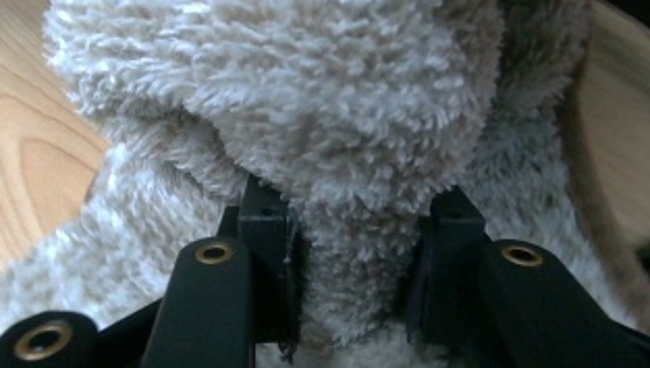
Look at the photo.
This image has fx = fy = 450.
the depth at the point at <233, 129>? Roughly 76 millimetres.
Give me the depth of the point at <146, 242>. Roughly 104 millimetres.
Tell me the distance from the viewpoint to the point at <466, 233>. Roughly 79 millimetres.
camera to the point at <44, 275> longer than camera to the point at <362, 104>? Yes.
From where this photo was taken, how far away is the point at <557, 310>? Roughly 61 millimetres.
